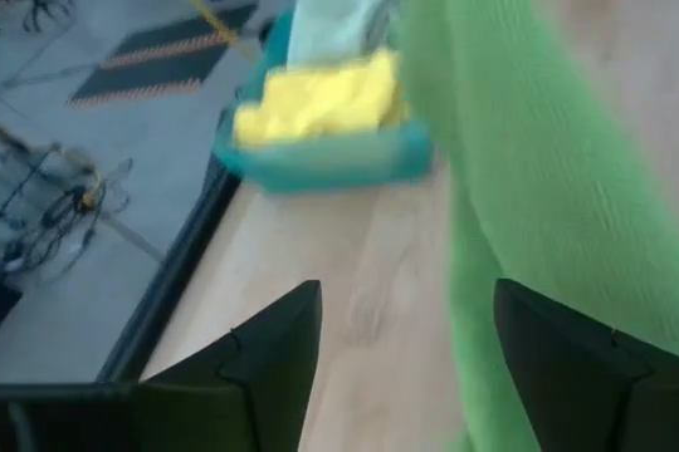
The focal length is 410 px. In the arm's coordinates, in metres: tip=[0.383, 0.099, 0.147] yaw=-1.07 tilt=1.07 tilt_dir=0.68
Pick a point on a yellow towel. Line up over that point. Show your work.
Yellow towel: pixel (337, 99)
Spot straight below the gripper: (477, 430)
Offset right in the image: about -0.073 m
Offset up in the image: about 0.260 m
Image right, in the arm's axes = (cos(yaw), sin(yaw)) = (cos(-1.07), sin(-1.07)) = (0.480, -0.877)
Image up, in the arm's axes = (-sin(yaw), cos(yaw)) = (0.877, 0.480)
Move = offset right * image right + offset up * image up = -0.073 * (0.480, -0.877) + 0.260 * (0.877, 0.480) = (0.193, 0.189) m
Target = tip + move = (0.383, 0.099) + (0.193, 0.189) = (0.576, 0.288) m
Length of the move = sqrt(0.193^2 + 0.189^2) = 0.270 m
Already lined up (within 0.02 m)? 0.270 >= 0.02, so no
